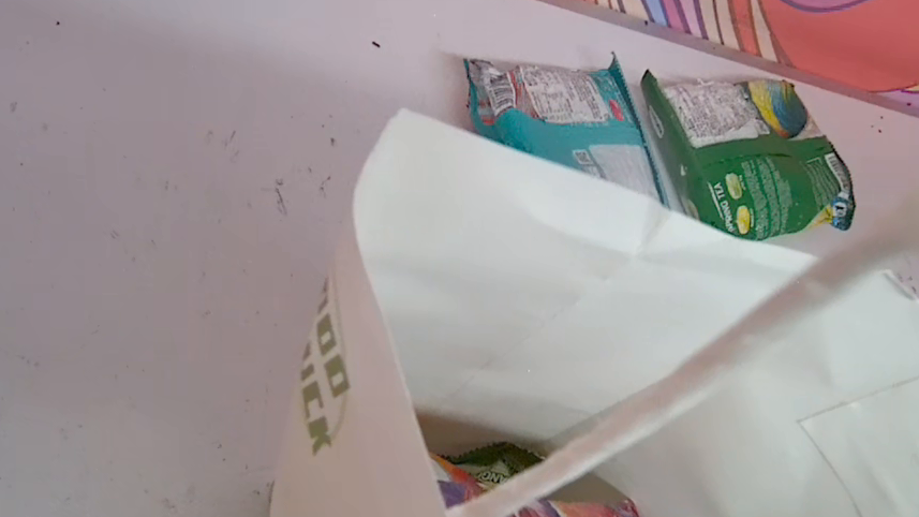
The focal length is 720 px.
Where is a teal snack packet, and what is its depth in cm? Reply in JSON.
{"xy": [557, 114], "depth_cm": 47.0}
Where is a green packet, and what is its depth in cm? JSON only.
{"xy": [757, 172], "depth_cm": 51.9}
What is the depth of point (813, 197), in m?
0.53
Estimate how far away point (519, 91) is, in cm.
46.0
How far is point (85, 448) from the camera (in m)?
0.33
